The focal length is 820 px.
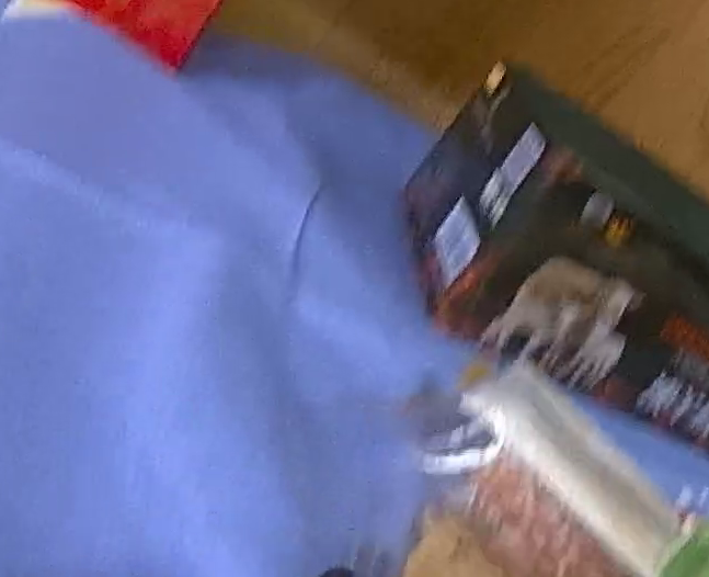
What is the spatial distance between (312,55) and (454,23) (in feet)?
0.29

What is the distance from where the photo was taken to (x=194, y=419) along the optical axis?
0.670ft

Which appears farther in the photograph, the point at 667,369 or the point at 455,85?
the point at 455,85

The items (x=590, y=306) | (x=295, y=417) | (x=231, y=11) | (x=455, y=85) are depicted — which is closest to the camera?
(x=295, y=417)

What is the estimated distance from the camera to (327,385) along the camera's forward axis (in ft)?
0.81

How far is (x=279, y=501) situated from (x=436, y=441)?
0.07 m

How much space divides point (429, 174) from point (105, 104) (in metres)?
0.16

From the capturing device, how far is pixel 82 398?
191mm

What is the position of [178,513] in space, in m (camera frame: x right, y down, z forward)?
(-0.042, 0.050, 0.181)

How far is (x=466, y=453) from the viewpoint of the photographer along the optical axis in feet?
0.73

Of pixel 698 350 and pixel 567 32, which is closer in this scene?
pixel 698 350

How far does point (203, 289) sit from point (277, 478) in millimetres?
67

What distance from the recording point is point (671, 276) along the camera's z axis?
30.7 centimetres

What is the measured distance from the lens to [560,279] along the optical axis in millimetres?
305

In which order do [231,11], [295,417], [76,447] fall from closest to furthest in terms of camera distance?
[76,447]
[295,417]
[231,11]

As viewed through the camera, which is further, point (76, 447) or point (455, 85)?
point (455, 85)

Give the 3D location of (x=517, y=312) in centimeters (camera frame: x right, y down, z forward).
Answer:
(6.3, 0.9, 31.3)

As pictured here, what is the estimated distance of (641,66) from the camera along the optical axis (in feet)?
1.62

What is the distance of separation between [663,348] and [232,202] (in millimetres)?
186

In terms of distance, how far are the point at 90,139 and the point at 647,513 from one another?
221 mm

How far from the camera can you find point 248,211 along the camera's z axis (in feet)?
0.95

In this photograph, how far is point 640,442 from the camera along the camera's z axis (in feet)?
1.11

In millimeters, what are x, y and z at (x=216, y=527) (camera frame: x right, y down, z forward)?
(-33, 54, 183)
